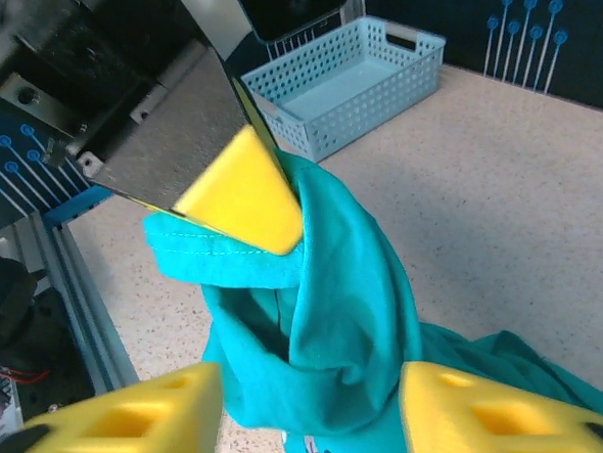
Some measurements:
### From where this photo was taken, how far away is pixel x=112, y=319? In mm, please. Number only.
497

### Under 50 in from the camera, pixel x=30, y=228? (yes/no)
yes

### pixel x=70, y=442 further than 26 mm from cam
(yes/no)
yes

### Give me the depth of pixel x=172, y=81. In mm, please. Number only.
136

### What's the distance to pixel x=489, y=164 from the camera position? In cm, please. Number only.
54.3

